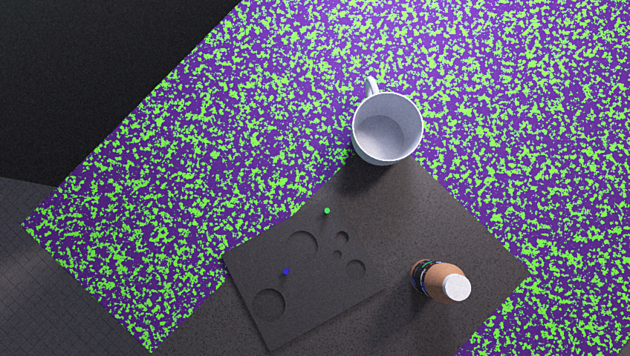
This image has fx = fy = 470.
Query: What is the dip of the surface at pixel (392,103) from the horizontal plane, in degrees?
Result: 86
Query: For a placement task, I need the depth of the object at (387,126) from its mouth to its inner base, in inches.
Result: 3.4
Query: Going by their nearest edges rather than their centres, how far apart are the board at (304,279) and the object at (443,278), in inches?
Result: 1.5
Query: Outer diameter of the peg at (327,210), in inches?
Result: 0.3
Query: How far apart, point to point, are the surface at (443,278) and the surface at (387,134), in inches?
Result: 9.8
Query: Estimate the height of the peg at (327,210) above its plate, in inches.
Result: 0.9
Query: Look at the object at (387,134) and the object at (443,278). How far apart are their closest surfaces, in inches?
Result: 5.8
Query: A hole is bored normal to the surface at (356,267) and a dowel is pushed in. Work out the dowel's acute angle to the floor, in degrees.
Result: 90
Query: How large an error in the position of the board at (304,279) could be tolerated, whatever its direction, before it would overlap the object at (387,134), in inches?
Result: 2.6
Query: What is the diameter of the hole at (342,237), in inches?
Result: 0.8
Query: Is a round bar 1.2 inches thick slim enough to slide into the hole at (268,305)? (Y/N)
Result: Y.
